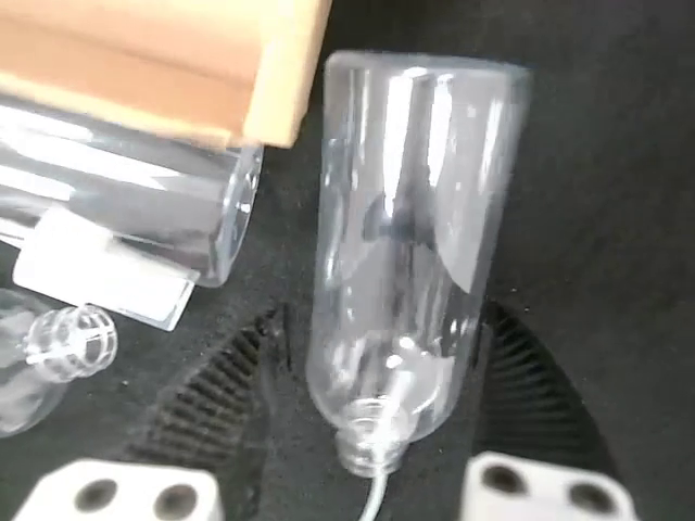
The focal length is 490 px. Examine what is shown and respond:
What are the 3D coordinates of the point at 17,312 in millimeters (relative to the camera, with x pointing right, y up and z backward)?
(-84, -15, -129)

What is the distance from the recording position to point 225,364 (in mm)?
103

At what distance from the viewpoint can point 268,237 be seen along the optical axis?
0.454 feet

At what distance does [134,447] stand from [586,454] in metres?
0.07

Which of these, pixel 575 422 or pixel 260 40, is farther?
pixel 260 40

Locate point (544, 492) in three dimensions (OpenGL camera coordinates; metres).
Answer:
(0.030, -0.035, -0.073)

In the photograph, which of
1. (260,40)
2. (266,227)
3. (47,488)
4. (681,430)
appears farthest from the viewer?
(681,430)

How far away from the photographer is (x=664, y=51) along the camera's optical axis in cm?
11.7

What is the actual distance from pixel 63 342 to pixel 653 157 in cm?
15.9

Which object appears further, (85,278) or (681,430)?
(681,430)

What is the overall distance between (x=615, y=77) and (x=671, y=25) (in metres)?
0.02

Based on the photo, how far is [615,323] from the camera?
0.15 meters

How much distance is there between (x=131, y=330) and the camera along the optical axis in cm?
15.2

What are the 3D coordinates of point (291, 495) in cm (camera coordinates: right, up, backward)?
(-1.8, -8.7, -17.9)

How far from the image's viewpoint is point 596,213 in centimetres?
13.3

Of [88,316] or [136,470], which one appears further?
[88,316]

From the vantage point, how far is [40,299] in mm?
134

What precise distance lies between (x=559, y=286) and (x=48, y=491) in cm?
12.9

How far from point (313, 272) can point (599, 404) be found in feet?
0.33

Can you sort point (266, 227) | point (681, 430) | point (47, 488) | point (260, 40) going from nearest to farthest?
point (47, 488) → point (260, 40) → point (266, 227) → point (681, 430)

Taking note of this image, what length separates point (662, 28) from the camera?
0.12m

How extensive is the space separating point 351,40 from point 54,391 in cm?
11.9

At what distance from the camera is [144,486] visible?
7.4cm
